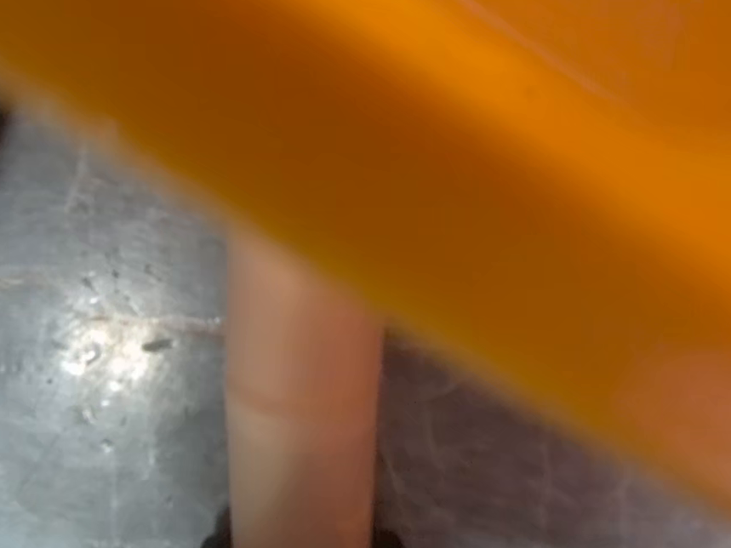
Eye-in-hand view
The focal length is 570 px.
distance camera point 116,228
(Unit: centimetres) Round it.
8

What's the depth to point 693,536 in centimetres? Round it.
10

Can you tell how far point 171,225 is from the camera in centimetres? Round it.
8

What depth would a depth sensor at the camera report for point 200,501 in centimetres? Round it.
9

Can you estimate how far point 78,522 is from point 693,536 in centimetres? Round it.
10

camera to point 48,412 distance pls
(Unit: centimetres) Round it.
9

Can you tell how far point 475,534 is from the camera in centimetres? Round it.
10

